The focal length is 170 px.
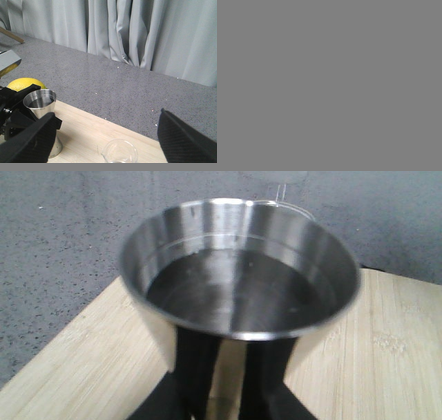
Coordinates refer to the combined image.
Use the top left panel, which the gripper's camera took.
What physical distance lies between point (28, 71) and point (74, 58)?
0.178 metres

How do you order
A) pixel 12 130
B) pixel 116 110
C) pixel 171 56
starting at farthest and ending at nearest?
pixel 171 56, pixel 116 110, pixel 12 130

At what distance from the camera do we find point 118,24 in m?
0.579

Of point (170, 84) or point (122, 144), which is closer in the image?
point (122, 144)

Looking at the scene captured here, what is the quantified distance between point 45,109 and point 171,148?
0.193 m

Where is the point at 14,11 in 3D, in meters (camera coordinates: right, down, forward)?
(-0.469, -0.325, 0.823)

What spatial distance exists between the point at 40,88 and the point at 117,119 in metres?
0.190

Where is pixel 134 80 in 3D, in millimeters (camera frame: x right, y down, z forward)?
(82, 9, 560)

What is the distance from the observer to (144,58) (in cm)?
61.1

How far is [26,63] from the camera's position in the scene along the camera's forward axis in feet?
2.019

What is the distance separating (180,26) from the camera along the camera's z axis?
54.0cm

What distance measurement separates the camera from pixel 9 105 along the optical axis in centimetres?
25.6

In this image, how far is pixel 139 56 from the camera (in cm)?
62.3

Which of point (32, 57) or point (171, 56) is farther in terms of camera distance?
point (32, 57)

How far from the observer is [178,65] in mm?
587

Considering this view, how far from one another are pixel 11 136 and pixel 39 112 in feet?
0.207

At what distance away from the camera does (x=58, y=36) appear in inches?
30.66

